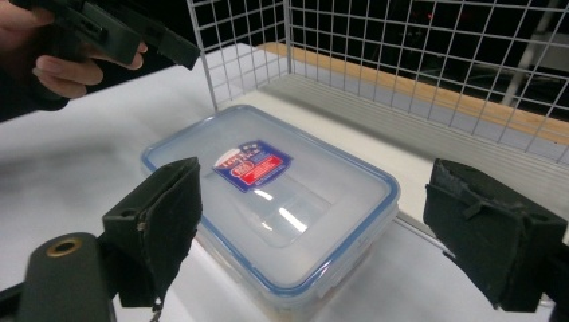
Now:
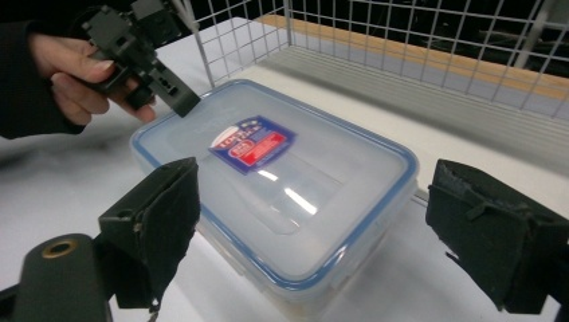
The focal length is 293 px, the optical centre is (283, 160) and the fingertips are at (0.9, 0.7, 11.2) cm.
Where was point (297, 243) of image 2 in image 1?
[288, 256]
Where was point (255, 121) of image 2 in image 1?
[255, 144]
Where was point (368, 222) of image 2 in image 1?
[352, 239]
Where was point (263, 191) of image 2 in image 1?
[260, 208]
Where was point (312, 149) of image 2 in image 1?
[305, 172]
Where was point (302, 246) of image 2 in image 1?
[293, 259]
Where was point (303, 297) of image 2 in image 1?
[293, 303]
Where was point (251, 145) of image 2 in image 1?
[251, 166]
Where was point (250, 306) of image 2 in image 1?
[241, 314]
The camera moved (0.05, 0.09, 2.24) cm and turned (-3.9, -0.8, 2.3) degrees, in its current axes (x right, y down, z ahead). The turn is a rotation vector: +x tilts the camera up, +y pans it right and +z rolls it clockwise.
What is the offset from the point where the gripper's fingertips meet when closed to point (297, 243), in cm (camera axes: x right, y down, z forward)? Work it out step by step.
Match in image 1: (288, 256)
Lens distortion: small
Corrected for the turn = (288, 256) rotated by (3.9, 0.8, -2.3) degrees = (295, 234)
Parallax in y = 234 − 243 = -9 px, too small to triangulate
Depth by eye ≈ 14.9 cm
Right of the camera = (x − centre x) × depth / focal length = (297 − 283) × 14.9 / 293 = 0.7 cm
Down from the camera = (y − centre y) × depth / focal length = (243 − 160) × 14.9 / 293 = 4.2 cm
Offset = (right, down, depth) − fingertips = (0.7, 4.2, 14.9) − (0.9, 0.7, 11.2) = (-0.2, 3.5, 3.7) cm
Would the fingertips close on that exact spot? no
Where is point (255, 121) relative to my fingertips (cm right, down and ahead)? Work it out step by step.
Match in image 1: (255, 144)
Lens distortion: small
Corrected for the turn = (255, 144) rotated by (3.9, 0.8, -2.3) degrees = (258, 125)
Parallax in y = 125 − 121 = 4 px, too small to triangulate
Depth by eye ≈ 22.5 cm
Right of the camera = (x − centre x) × depth / focal length = (255 − 283) × 22.5 / 293 = -2.2 cm
Down from the camera = (y − centre y) × depth / focal length = (121 − 160) × 22.5 / 293 = -3.0 cm
Offset = (right, down, depth) − fingertips = (-2.2, -3.0, 22.5) − (0.9, 0.7, 11.2) = (-3.1, -3.7, 11.3) cm
Would the fingertips close on that exact spot? no
